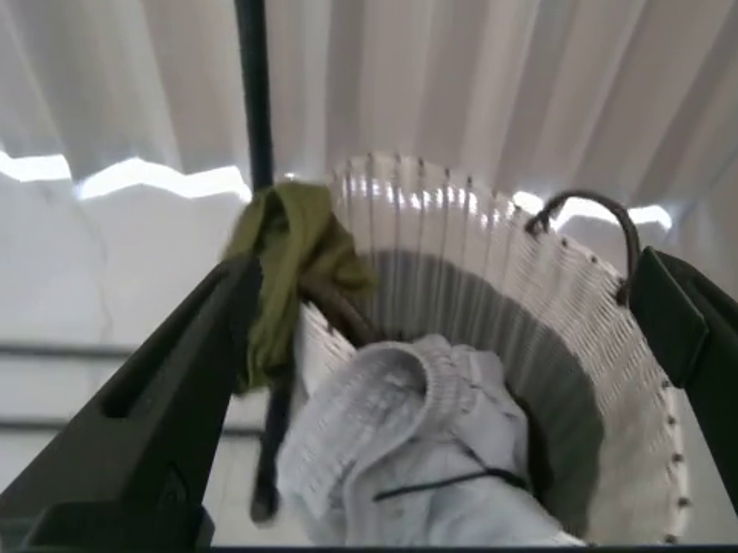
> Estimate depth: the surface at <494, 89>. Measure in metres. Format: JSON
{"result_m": 1.109}
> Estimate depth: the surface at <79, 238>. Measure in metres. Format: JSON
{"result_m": 1.119}
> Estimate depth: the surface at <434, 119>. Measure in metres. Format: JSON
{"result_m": 1.175}
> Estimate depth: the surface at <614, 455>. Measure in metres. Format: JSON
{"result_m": 0.471}
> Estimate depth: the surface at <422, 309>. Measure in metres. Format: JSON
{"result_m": 0.774}
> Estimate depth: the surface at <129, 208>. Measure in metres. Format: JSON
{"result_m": 1.202}
